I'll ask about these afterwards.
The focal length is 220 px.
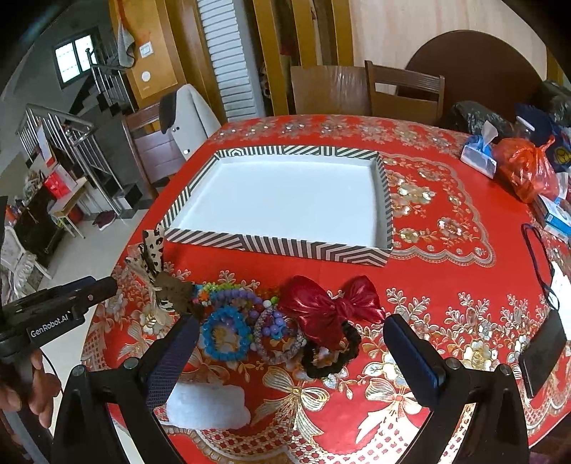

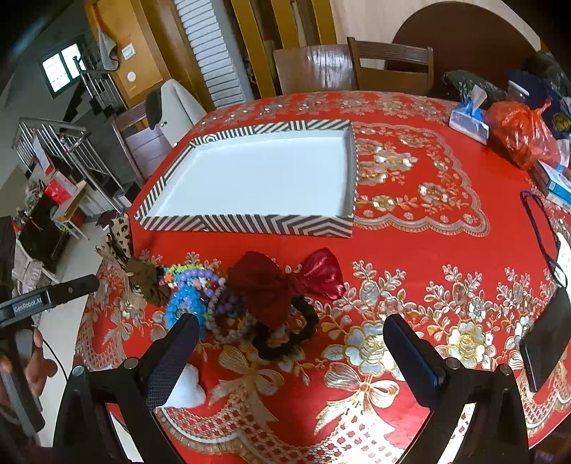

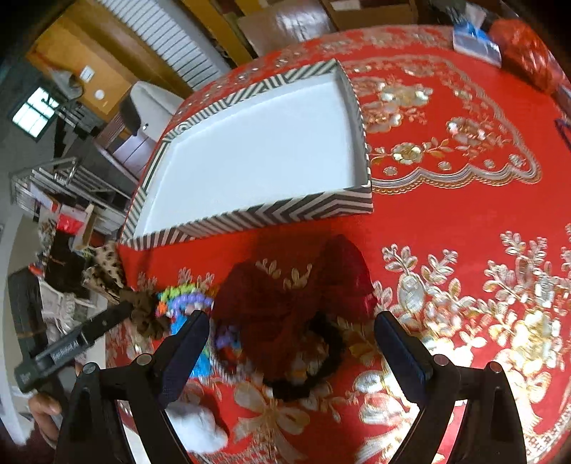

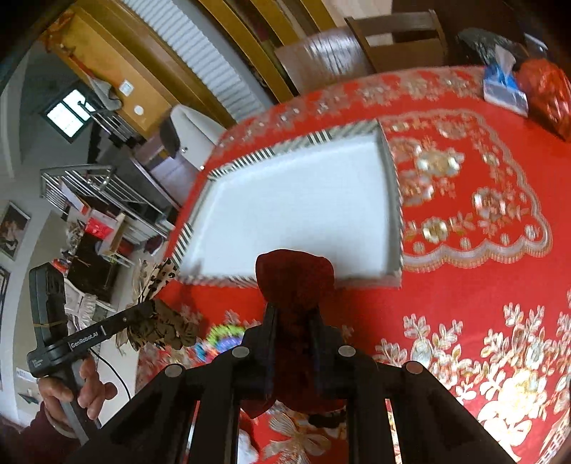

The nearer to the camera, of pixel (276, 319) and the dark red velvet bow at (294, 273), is pixel (276, 319).
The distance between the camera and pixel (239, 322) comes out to 25 centimetres.
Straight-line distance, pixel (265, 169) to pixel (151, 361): 40 centimetres.
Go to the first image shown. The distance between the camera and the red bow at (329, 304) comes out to 21 centimetres.
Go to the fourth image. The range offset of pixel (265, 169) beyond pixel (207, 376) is 30 centimetres.
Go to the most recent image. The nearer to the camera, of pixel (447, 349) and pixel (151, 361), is pixel (447, 349).
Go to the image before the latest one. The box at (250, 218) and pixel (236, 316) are 8 centimetres apart.
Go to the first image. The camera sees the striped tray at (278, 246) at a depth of 26 centimetres.
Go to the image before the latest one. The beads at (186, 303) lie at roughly 19 centimetres from the camera.
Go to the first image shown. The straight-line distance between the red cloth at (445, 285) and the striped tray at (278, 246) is 22 centimetres.
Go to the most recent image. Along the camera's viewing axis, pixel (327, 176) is 29 centimetres out.
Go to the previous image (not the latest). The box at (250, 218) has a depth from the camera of 17 centimetres.
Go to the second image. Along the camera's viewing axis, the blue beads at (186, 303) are 23 centimetres out.
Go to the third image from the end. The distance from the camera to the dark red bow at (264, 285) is 19 centimetres.
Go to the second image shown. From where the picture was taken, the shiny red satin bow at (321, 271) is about 20 centimetres away.
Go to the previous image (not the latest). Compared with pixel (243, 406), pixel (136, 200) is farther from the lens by 13 centimetres.
